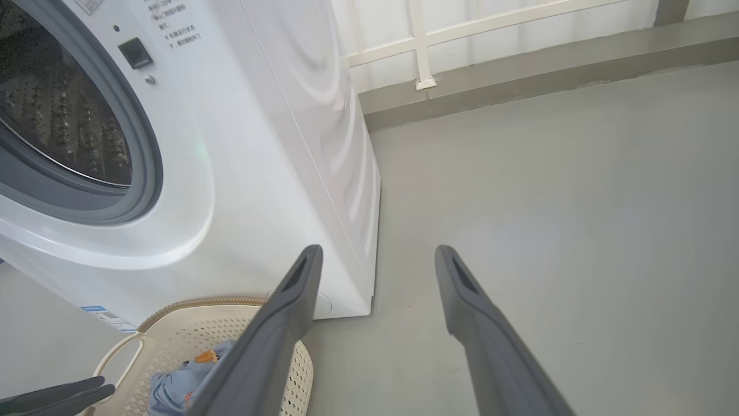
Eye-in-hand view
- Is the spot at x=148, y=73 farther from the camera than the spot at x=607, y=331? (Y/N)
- N
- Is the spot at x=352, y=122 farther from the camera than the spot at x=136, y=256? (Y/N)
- Y
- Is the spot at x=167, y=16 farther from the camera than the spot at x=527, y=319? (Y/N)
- N
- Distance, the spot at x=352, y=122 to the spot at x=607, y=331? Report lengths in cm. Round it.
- approx. 51cm
